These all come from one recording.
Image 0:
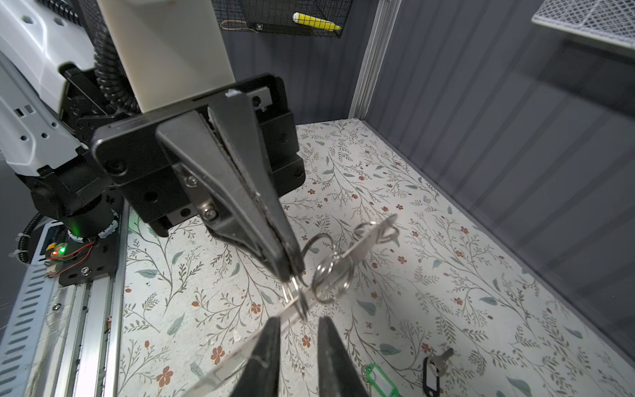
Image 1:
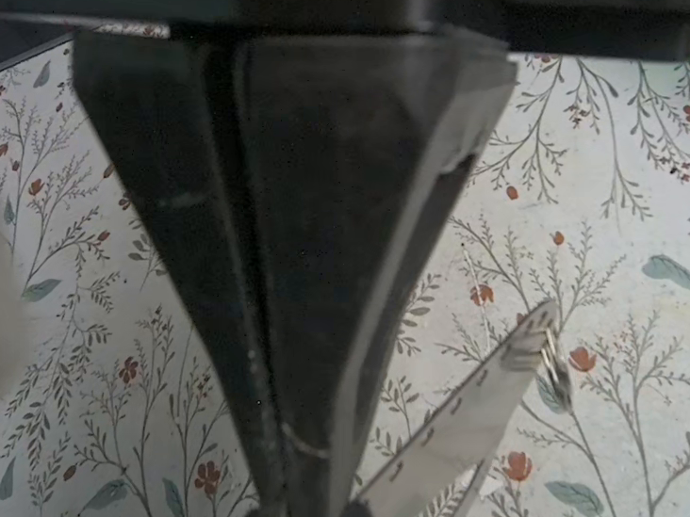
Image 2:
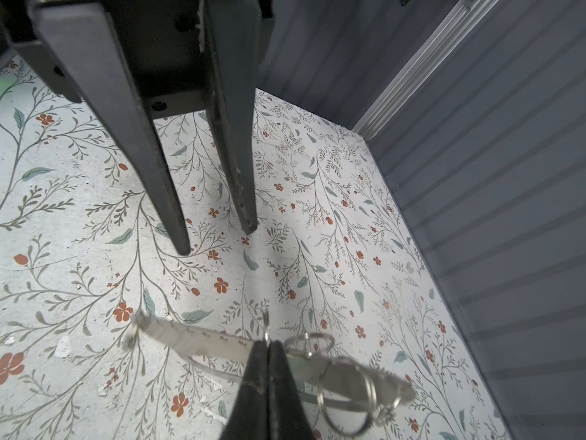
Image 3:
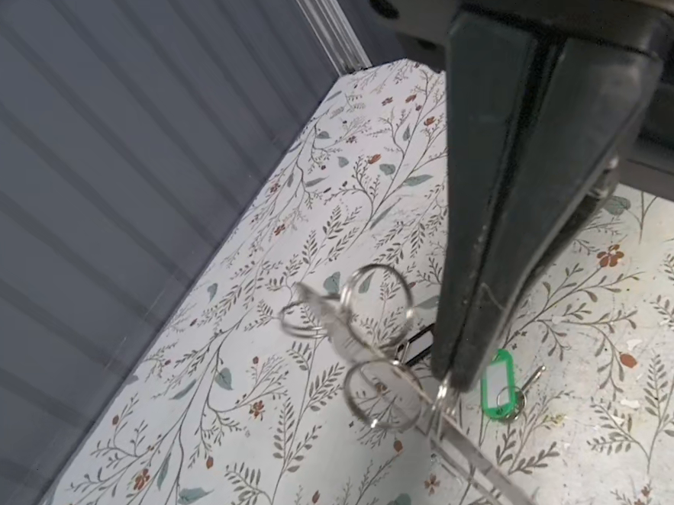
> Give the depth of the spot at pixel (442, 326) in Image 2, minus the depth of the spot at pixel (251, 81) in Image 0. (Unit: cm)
32.4
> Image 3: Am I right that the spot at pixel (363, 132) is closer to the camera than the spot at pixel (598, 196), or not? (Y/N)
N
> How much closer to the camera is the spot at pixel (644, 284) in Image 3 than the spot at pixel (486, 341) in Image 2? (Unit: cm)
18.7
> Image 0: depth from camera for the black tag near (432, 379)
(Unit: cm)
34.1
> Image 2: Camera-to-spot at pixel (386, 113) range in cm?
72.2
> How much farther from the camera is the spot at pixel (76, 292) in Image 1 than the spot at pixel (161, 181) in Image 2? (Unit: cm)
37.0
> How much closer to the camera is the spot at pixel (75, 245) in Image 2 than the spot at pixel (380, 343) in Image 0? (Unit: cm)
14.6
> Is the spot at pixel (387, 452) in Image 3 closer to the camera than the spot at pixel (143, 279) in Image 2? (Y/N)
N
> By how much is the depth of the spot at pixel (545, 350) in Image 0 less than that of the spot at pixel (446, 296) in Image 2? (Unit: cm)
13.6
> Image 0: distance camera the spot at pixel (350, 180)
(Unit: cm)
61.3
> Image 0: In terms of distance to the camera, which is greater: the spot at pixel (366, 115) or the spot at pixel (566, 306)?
spot at pixel (366, 115)
